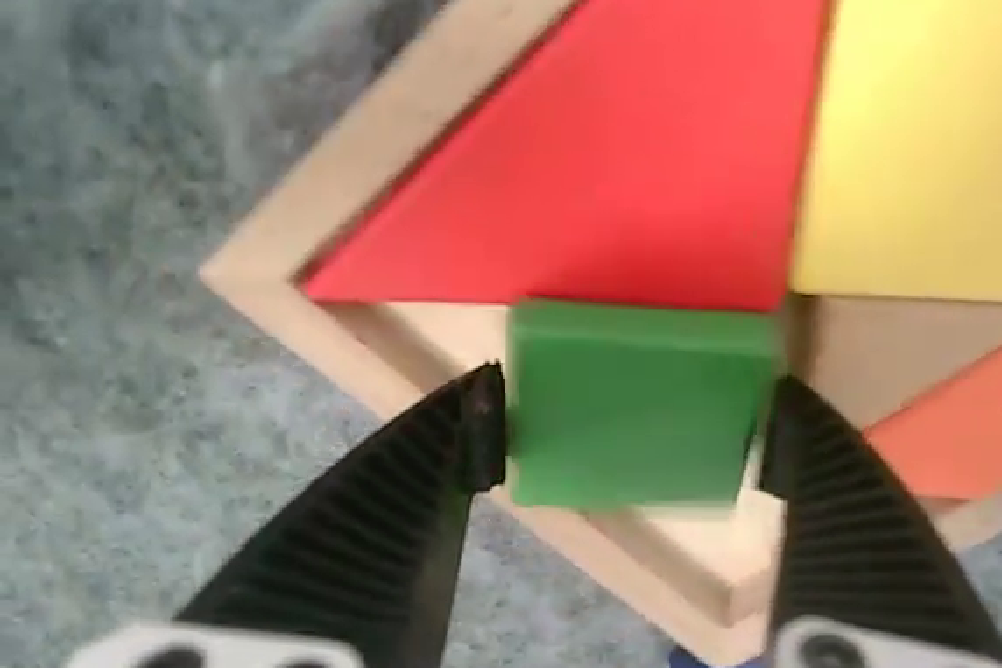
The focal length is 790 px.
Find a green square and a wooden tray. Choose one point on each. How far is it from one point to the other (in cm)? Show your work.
Green square: at (631, 405), depth ≈ 11.8 cm
Wooden tray: at (452, 48), depth ≈ 10.4 cm
Offset in the image plane ≈ 5.5 cm
Depth offset = 11.8 − 10.4 = 1.4 cm
Total distance = √(offset in the image plane² + depth offset²) = √(5.5² + 1.4²) = 5.7 cm
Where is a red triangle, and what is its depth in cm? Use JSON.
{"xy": [631, 142], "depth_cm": 10.7}
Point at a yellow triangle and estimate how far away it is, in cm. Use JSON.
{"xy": [929, 107], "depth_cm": 10.3}
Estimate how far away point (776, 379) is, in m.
0.118
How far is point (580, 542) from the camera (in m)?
0.142
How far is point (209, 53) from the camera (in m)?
0.113
